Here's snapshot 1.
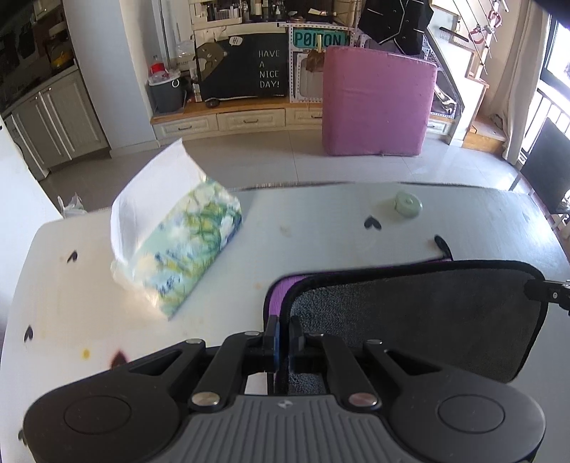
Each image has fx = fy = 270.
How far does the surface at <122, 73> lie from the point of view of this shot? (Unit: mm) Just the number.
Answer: 1204
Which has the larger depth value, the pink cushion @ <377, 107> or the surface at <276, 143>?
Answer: surface at <276, 143>
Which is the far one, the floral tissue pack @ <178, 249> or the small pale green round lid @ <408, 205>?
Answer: small pale green round lid
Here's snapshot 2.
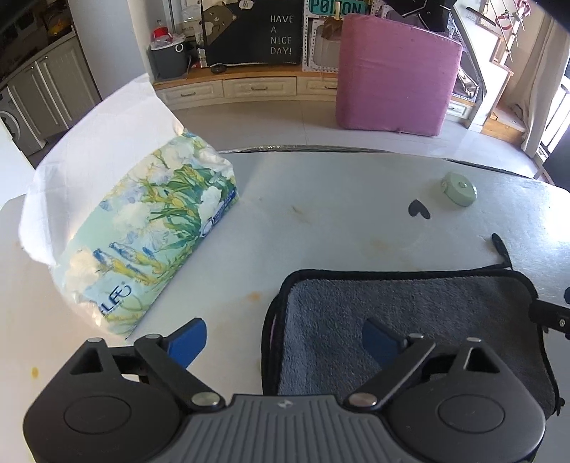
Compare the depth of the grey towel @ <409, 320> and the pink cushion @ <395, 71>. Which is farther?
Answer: pink cushion
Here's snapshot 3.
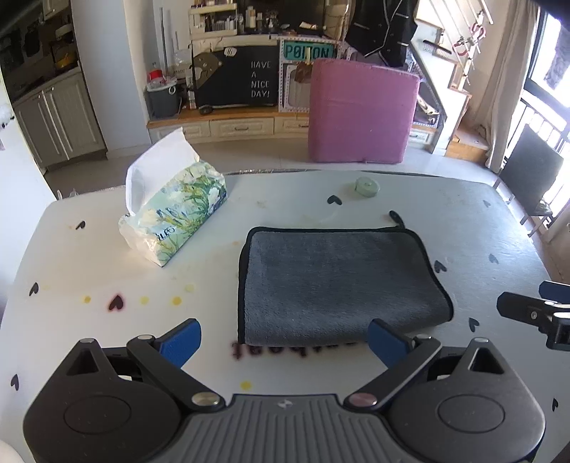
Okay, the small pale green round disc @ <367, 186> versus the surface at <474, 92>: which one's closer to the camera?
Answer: small pale green round disc @ <367, 186>
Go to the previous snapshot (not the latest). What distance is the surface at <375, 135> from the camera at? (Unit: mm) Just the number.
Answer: 1447
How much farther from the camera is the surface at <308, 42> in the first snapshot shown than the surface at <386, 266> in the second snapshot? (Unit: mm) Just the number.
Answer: 990
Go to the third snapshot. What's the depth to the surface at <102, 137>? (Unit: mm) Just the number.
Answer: 1665
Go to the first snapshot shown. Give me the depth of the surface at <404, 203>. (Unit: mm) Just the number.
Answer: 396
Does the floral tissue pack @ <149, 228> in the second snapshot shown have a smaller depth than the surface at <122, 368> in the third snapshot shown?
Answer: No.
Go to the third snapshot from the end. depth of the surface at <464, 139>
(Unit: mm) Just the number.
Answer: 1793
